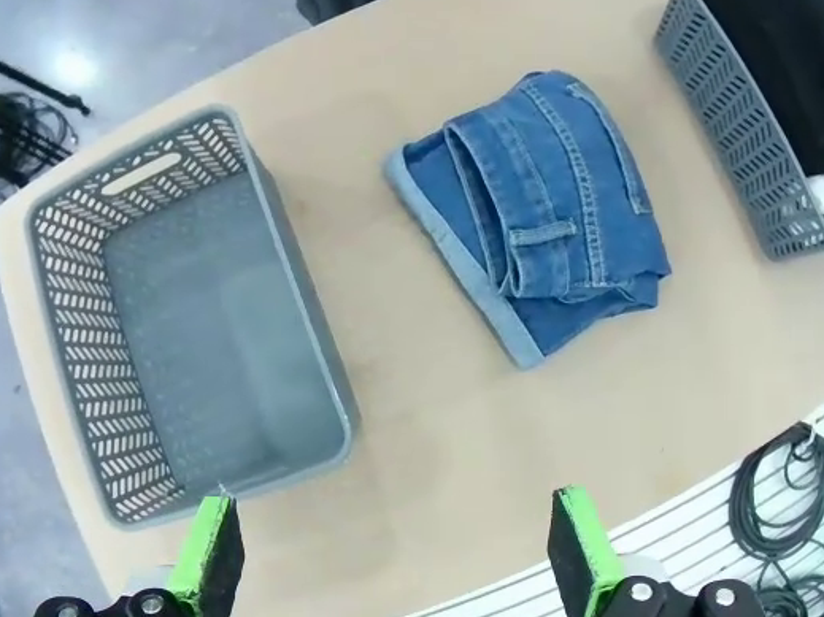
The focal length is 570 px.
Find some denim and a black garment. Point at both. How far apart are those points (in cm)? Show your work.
Denim: pixel (526, 191), depth ~ 45.2 cm
Black garment: pixel (786, 8), depth ~ 35.4 cm
Gap in the image plane ~ 28.8 cm
Depth gap = 45.2 - 35.4 = 9.8 cm
Straight-line distance = sqrt(gap in the image plane**2 + depth gap**2) = sqrt(28.8**2 + 9.8**2) = 30.4 cm
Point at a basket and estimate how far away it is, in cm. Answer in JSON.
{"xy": [702, 57], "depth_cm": 45.0}
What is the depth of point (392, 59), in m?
0.55
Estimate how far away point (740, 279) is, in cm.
50.0
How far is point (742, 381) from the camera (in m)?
0.49
